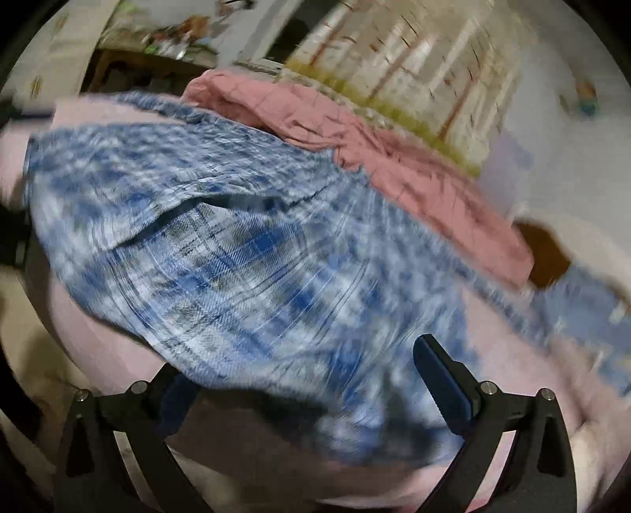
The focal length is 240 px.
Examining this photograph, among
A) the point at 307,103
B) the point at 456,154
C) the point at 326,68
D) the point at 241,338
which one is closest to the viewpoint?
the point at 241,338

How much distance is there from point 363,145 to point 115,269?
95.3 centimetres

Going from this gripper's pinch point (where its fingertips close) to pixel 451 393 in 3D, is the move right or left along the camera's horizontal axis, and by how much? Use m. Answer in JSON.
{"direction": "right", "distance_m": 0.049}

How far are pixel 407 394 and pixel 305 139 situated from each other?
33.63 inches

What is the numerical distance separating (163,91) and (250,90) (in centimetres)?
120.3

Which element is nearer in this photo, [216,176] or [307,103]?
[216,176]

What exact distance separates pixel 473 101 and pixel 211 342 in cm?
172.1

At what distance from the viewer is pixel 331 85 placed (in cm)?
112.7

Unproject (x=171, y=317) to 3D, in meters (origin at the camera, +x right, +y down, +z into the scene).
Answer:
(-0.063, 0.022, 0.092)

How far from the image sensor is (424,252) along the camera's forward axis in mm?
420

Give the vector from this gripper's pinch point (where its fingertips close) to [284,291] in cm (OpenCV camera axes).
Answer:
(-1.8, -2.3, 0.8)

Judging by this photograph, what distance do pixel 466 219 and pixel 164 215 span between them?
959 millimetres

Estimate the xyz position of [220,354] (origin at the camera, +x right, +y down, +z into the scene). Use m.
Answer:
(-0.040, 0.037, 0.093)

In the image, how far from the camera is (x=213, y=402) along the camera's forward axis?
8.8cm

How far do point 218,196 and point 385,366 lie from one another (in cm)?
14.1

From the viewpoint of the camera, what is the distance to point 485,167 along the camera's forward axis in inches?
47.53

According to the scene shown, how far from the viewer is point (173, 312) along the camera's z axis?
0.308ft

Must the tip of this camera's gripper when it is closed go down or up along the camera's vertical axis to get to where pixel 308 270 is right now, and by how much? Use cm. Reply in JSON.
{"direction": "up", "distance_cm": 3.4}

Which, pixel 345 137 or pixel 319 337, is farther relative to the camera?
pixel 345 137

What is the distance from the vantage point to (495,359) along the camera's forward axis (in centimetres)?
23.4

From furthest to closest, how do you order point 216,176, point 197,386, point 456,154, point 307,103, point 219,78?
1. point 456,154
2. point 307,103
3. point 219,78
4. point 216,176
5. point 197,386

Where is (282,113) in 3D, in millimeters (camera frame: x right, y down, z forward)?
(-115, -548, 741)

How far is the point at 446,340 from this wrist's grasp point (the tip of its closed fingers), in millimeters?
130

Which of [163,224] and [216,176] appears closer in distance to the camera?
[163,224]

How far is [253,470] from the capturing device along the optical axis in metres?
0.071

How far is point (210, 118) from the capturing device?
471 mm

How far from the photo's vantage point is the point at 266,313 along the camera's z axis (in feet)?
0.398
